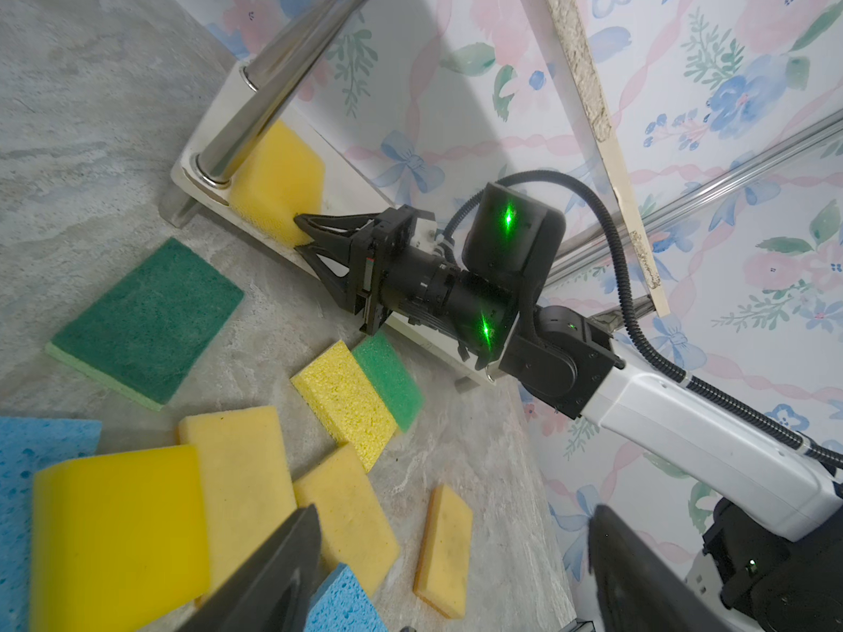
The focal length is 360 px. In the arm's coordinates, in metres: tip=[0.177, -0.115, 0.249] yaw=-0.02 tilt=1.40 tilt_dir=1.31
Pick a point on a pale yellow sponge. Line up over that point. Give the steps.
Pale yellow sponge: at (360, 543)
Going straight down, the gripper lands at: (109, 622)
Gap right in the picture ≈ 0.172 m
Gap up in the picture ≈ 0.075 m
Picture right, in the arm's axes = (cos(yaw), sin(yaw)) = (cos(-0.02), sin(-0.02)) = (1.000, -0.020)
Picture up, in the arm's axes = (-sin(yaw), cos(yaw)) = (0.020, 1.000)
Move = gap right · picture right + gap up · picture up = 0.172 · (1.000, -0.020) + 0.075 · (0.020, 1.000) = (0.173, 0.072) m
Target = tip + move = (0.177, -0.115) + (0.173, 0.072) = (0.350, -0.043) m
Distance to move = √(0.173² + 0.072²) = 0.187 m
Lined up already (within 0.02 m)? 0.187 ≥ 0.02, so no
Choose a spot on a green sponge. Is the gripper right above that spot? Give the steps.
Green sponge: at (135, 343)
Going straight down, the gripper lands at: (109, 622)
Gap right in the picture ≈ -0.060 m (measured parallel to the ground, though from here the point appears right of the landing spot)
Gap up in the picture ≈ 0.138 m
Picture right, in the arm's axes = (cos(yaw), sin(yaw)) = (cos(-0.02), sin(-0.02)) = (1.000, -0.020)
Picture up, in the arm's axes = (-sin(yaw), cos(yaw)) = (0.020, 1.000)
Move = gap right · picture right + gap up · picture up = -0.060 · (1.000, -0.020) + 0.138 · (0.020, 1.000) = (-0.057, 0.139) m
Target = tip + move = (0.177, -0.115) + (-0.057, 0.139) = (0.120, 0.024) m
Distance to move = √((-0.057)² + 0.139²) = 0.150 m
Lined up (within 0.02 m)? 0.150 ≥ 0.02, so no
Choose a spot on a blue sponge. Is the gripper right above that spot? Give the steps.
Blue sponge: at (342, 610)
Going straight down, the gripper lands at: (109, 622)
Gap right in the picture ≈ 0.153 m
Gap up in the picture ≈ 0.025 m
Picture right, in the arm's axes = (cos(yaw), sin(yaw)) = (cos(-0.02), sin(-0.02)) = (1.000, -0.020)
Picture up, in the arm's axes = (-sin(yaw), cos(yaw)) = (0.020, 1.000)
Move = gap right · picture right + gap up · picture up = 0.153 · (1.000, -0.020) + 0.025 · (0.020, 1.000) = (0.153, 0.022) m
Target = tip + move = (0.177, -0.115) + (0.153, 0.022) = (0.330, -0.093) m
Distance to move = √(0.153² + 0.022²) = 0.155 m
Lined up (within 0.02 m)? 0.155 ≥ 0.02, so no
